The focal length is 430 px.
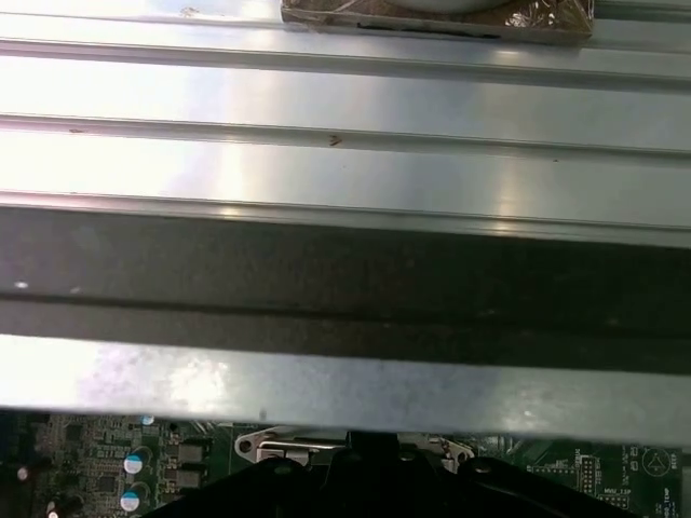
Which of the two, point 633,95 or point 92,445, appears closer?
point 92,445

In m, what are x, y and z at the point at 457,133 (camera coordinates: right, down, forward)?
(0.059, -0.068, 0.221)

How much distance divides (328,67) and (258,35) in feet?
0.133

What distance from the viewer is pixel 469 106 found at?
222 mm

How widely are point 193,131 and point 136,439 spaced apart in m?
0.151

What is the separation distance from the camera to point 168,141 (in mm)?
221

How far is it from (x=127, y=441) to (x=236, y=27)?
8.20 inches

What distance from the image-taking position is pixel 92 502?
0.181 meters

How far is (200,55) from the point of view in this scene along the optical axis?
0.222 metres

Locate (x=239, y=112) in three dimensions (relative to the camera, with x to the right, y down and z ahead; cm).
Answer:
(-5.4, -7.8, 22.1)

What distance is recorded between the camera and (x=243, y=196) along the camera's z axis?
0.723 ft

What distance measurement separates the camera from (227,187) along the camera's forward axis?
0.725 ft

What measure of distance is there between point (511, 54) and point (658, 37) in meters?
0.079

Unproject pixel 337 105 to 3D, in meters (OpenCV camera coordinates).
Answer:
(-0.003, -0.082, 0.222)

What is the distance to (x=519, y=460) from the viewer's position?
184 millimetres

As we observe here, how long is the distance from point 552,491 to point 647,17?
0.824ft

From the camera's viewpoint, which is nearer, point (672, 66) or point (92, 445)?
point (92, 445)

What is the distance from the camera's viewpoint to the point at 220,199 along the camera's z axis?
0.221 meters

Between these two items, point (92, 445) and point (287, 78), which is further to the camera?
point (287, 78)

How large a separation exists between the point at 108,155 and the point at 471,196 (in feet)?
0.620

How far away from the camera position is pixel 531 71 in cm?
22.3
